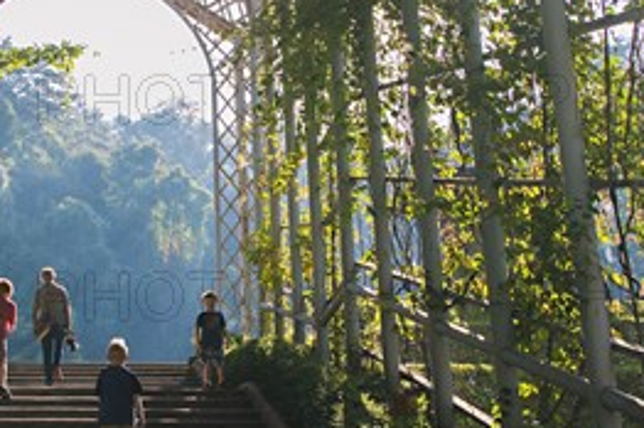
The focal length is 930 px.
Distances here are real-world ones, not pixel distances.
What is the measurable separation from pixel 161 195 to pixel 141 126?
20.1 m

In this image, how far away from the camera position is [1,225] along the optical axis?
158 feet

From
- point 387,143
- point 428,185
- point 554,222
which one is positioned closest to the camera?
point 554,222

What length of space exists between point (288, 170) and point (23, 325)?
121 ft

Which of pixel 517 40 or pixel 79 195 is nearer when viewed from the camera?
pixel 517 40

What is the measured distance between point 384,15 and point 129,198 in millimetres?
46486

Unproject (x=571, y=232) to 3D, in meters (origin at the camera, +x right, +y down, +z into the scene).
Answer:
(1.33, 0.09, 5.06)

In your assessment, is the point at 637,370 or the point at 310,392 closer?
the point at 310,392

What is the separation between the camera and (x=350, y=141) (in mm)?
7284

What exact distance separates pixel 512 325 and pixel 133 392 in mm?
2882

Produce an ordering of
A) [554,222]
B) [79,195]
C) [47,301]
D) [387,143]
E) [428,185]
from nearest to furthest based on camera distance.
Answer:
[554,222] < [428,185] < [387,143] < [47,301] < [79,195]

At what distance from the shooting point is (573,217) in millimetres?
5098

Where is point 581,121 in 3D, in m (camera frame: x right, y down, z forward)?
(1.52, -0.55, 5.52)

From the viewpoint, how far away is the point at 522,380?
602 centimetres

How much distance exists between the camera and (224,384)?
34.7 feet

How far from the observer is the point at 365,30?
25.3 ft

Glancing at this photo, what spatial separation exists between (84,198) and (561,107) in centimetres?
5013

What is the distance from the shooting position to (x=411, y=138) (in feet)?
23.1

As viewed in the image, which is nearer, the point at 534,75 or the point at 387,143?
the point at 534,75

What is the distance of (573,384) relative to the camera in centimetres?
501

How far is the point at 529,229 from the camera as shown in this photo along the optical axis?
17.8ft

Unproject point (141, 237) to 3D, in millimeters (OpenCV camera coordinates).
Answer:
(-10071, 1276, 51551)

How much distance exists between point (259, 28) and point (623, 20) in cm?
397
